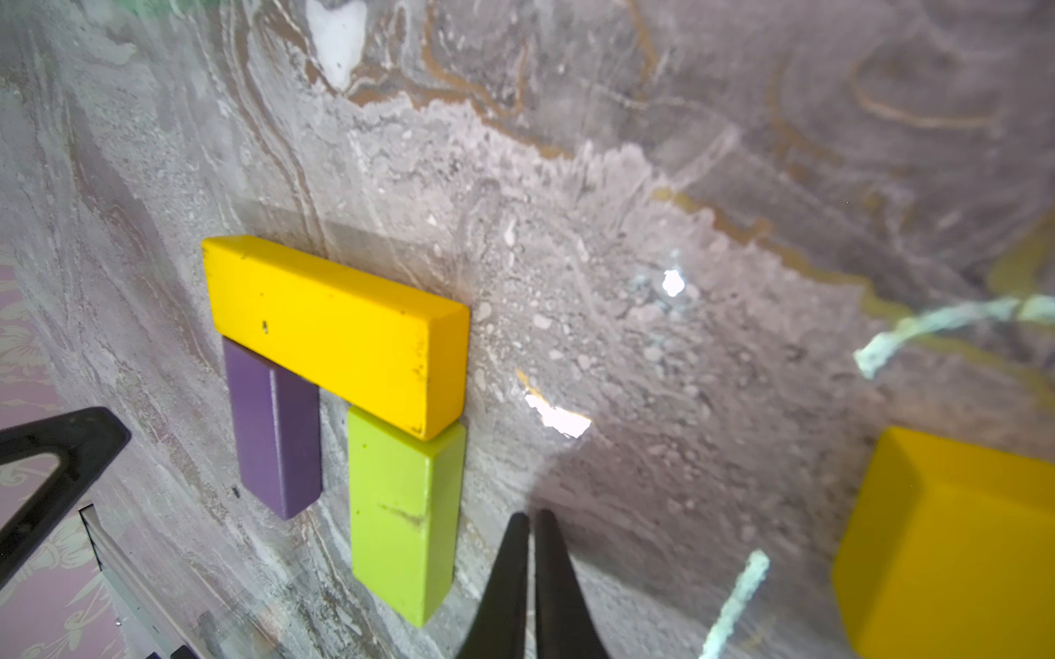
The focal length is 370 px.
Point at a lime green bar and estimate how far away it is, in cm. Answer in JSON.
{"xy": [402, 514], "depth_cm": 9.9}
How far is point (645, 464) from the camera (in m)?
0.079
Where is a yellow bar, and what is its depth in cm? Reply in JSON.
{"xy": [337, 331], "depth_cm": 9.2}
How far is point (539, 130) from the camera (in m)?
0.072
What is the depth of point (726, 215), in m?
0.062
